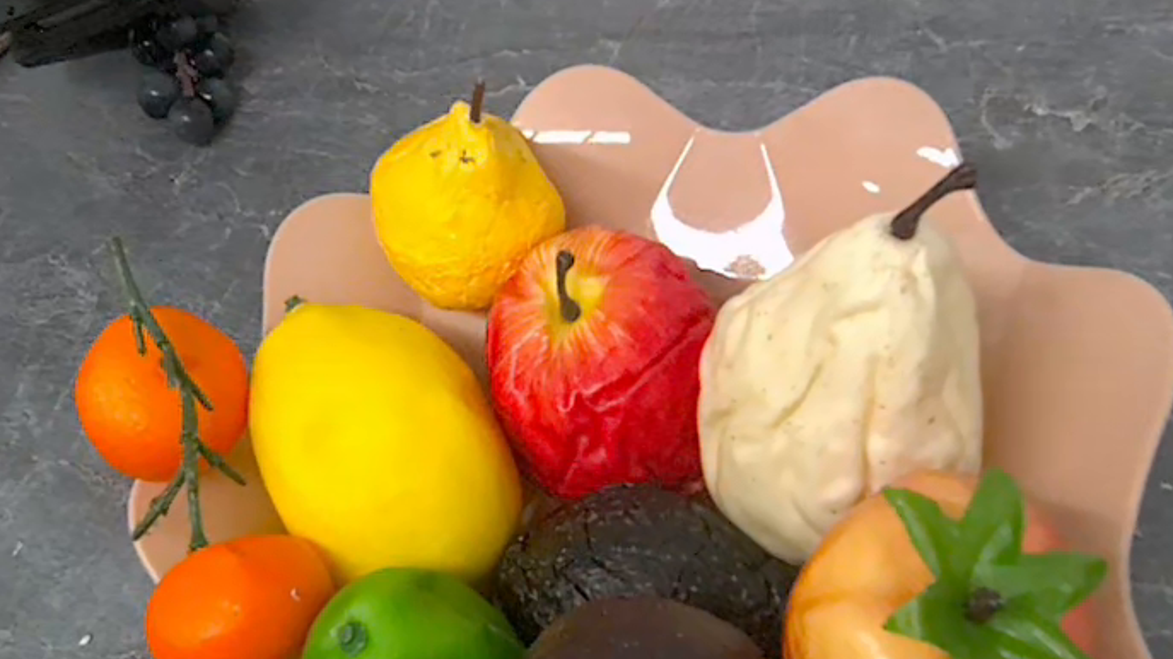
(1) Which would survive longer if the image were gradually cropped from the left: the green calyx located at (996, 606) or the avocado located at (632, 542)?
Solution: the green calyx
(2) If the photo is flipped horizontally, on which side of the small yellow fruit located at (461, 186) would the green calyx appear: right or left?
Solution: left
(3) If pixel rows were numbered from the bottom of the photo upward, which of the avocado or the small yellow fruit located at (461, 186) would sit on a lower-numbered row?
Solution: the avocado
(4) Rotate this image 180 degrees: would the small yellow fruit located at (461, 186) then appear higher than the avocado?
Solution: no
(5) After exchanging the positions of the small yellow fruit located at (461, 186) and the green calyx, would the camera see the green calyx as the nearer of the two?
Solution: no
